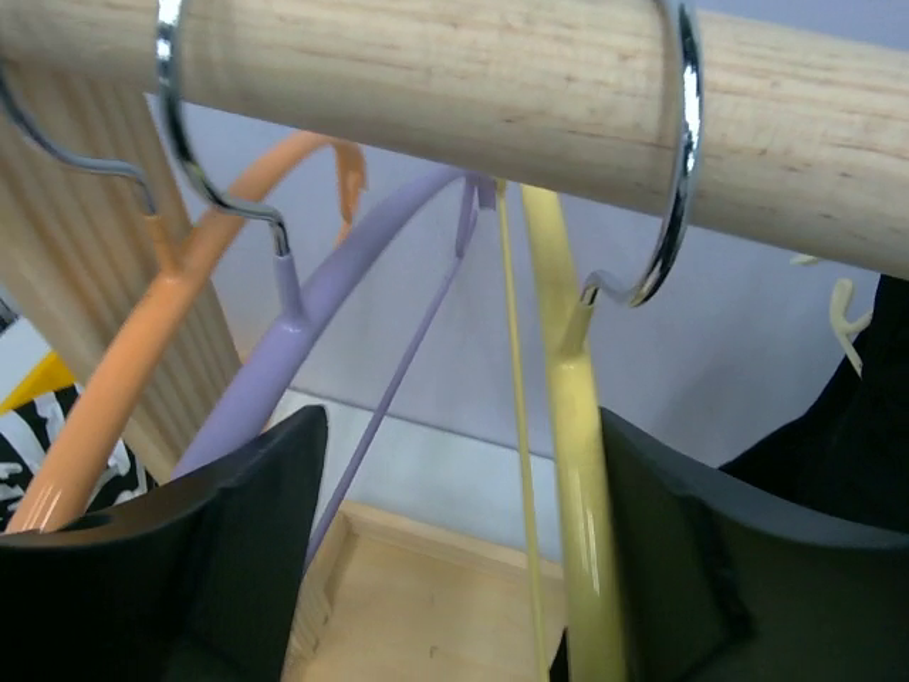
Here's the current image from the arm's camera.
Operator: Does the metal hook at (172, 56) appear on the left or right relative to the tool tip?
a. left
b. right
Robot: a. left
